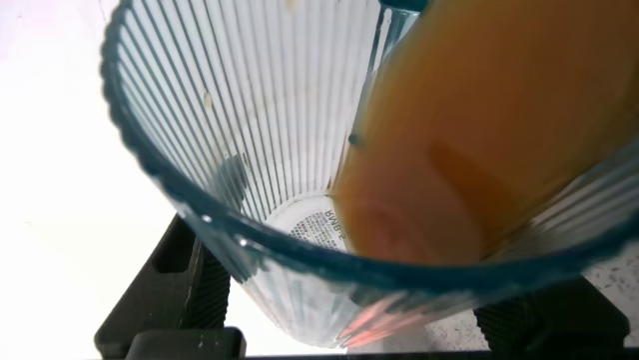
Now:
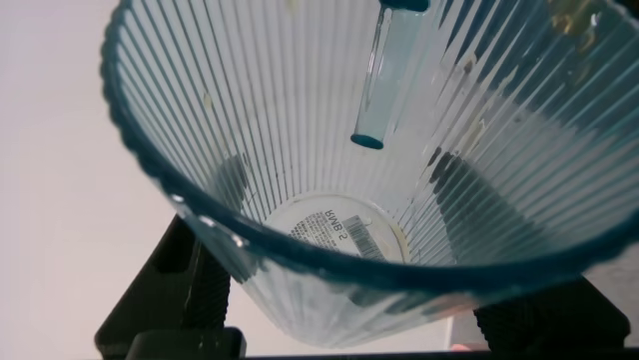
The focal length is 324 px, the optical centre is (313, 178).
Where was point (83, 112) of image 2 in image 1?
out of view
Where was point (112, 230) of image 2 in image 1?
out of view
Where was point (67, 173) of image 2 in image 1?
out of view
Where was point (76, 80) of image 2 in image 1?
out of view
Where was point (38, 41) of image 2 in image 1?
out of view
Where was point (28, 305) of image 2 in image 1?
out of view
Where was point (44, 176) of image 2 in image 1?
out of view
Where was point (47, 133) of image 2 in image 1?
out of view
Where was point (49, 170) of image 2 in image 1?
out of view
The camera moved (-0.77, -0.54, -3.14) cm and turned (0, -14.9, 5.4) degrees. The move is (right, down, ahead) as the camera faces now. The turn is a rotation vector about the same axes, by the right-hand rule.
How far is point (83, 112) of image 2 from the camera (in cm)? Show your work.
Same point in image 1: out of view, so can't triangulate
Estimated depth ≈ 35.1 cm
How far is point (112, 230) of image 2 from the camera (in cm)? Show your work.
Same point in image 1: out of view, so can't triangulate
Estimated depth ≈ 33.5 cm
